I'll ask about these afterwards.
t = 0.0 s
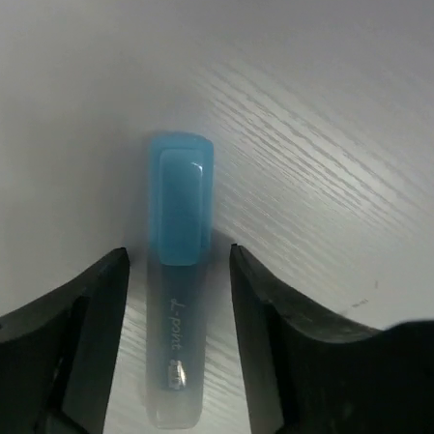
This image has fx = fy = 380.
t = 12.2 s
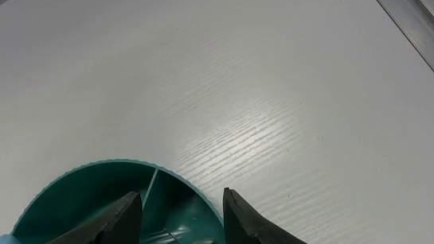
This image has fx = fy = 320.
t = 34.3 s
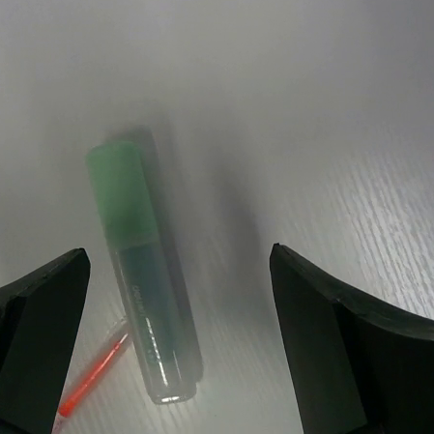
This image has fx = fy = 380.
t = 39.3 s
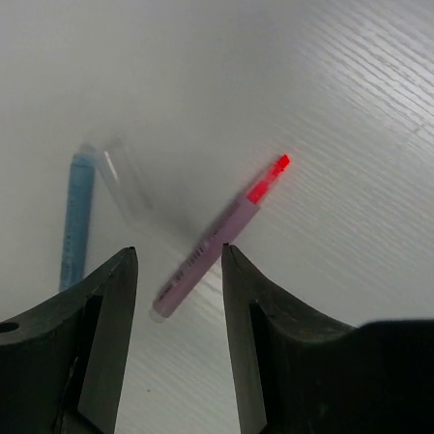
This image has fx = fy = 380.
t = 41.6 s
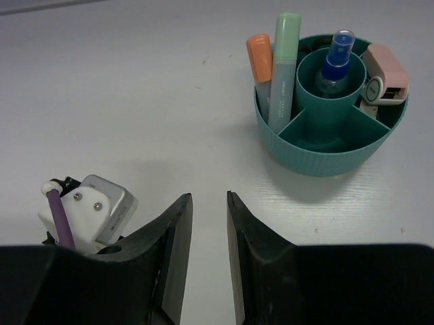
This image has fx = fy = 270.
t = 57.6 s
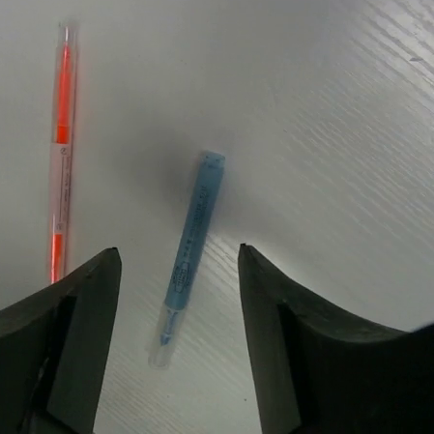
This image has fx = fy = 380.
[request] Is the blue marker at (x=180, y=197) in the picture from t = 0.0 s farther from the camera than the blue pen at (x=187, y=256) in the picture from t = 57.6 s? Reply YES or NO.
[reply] NO.
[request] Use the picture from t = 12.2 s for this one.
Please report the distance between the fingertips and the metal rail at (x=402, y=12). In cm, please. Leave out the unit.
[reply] 28.3
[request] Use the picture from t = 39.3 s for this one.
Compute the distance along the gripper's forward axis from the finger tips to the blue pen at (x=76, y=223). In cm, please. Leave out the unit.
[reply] 4.0
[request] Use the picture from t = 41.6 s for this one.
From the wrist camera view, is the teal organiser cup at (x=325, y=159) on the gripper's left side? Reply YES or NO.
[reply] NO.
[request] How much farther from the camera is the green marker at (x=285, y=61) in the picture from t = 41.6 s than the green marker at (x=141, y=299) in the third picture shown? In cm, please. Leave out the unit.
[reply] 9.3
